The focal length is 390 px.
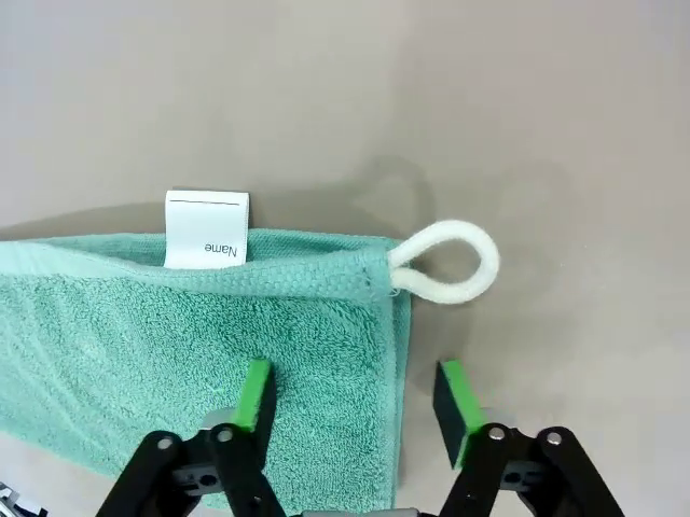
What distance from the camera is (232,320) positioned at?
0.449ft

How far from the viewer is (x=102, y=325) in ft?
0.50

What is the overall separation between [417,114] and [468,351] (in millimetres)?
90

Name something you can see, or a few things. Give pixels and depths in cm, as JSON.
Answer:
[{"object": "white label", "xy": [206, 228], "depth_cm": 13.0}]

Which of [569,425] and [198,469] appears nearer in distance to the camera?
[198,469]

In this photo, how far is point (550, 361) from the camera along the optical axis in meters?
0.14

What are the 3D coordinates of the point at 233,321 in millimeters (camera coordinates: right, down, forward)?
(-41, 21, 137)

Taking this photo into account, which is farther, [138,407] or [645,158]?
[138,407]

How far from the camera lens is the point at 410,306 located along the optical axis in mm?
134

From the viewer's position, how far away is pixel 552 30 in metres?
0.09

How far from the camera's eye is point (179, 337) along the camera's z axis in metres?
0.14

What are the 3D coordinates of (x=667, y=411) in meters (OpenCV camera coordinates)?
(0.175, 0.081, 0.151)

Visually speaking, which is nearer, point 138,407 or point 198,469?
point 198,469

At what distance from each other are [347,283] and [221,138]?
2.50 inches

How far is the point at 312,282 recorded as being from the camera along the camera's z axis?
11.1cm

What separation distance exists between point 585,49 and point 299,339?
5.42 inches

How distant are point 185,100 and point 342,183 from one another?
60mm

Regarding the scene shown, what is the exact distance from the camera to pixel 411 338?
5.69 inches
